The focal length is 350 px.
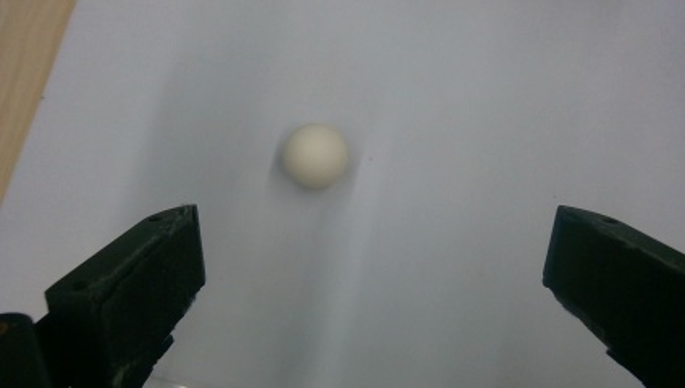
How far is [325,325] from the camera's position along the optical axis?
229mm

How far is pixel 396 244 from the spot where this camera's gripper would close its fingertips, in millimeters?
127

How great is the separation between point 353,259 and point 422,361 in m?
0.08

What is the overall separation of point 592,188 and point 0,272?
0.41 metres

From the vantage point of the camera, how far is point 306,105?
0.25 metres

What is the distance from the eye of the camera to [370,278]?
0.23 metres

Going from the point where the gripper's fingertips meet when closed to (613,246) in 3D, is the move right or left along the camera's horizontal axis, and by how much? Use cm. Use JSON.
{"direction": "right", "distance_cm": 4.5}

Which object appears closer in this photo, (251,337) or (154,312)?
(154,312)

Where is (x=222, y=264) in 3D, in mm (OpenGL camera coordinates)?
(-81, -47, -237)

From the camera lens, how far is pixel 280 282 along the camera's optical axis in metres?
0.23

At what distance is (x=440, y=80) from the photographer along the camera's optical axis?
0.25 m

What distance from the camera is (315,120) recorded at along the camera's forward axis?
9.82 inches

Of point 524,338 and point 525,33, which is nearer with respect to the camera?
point 524,338

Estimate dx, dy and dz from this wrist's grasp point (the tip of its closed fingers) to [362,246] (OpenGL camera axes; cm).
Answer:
(0.4, -2.8, -12.2)

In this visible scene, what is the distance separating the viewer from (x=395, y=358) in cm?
22.5

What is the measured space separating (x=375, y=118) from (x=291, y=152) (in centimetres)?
7.2

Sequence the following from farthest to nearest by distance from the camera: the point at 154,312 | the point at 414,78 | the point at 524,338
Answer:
the point at 414,78
the point at 524,338
the point at 154,312

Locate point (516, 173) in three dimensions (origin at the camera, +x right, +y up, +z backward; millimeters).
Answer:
(119, 14, -239)

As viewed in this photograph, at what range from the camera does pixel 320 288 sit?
9.15 inches

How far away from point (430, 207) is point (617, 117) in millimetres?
147

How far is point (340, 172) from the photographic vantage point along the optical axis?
0.715ft

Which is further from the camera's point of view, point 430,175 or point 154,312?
point 430,175

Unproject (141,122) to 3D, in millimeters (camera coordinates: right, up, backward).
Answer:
(-146, 52, -253)

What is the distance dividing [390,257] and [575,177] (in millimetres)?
139

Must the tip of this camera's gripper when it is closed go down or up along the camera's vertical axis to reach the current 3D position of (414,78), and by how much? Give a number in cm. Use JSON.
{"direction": "up", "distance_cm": 9.1}

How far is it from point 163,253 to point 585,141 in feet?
0.89

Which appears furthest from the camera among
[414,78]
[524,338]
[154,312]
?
[414,78]
